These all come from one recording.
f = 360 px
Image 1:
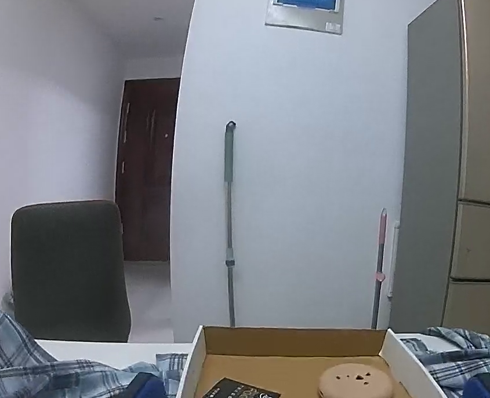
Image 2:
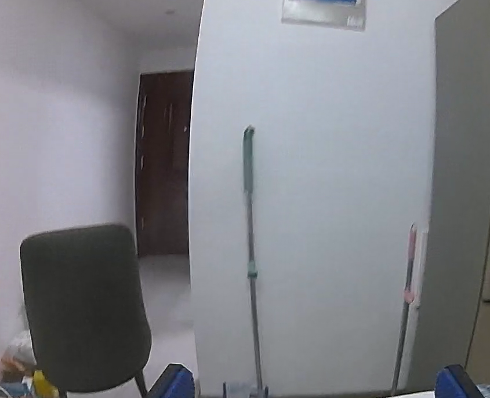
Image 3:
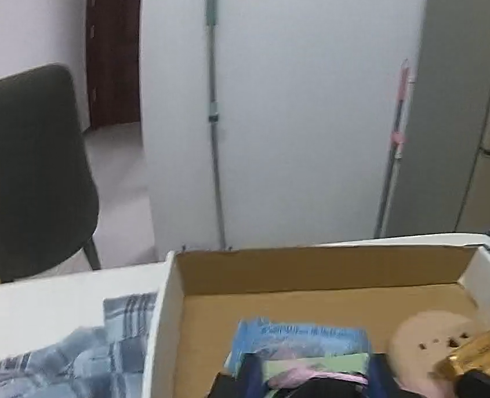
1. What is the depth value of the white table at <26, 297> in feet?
1 foot
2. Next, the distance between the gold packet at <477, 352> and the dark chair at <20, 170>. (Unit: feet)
3 feet
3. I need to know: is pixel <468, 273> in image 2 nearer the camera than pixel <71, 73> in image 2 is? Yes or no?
Yes
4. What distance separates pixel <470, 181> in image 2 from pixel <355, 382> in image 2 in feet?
3 feet
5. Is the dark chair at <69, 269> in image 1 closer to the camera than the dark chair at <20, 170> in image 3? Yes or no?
No
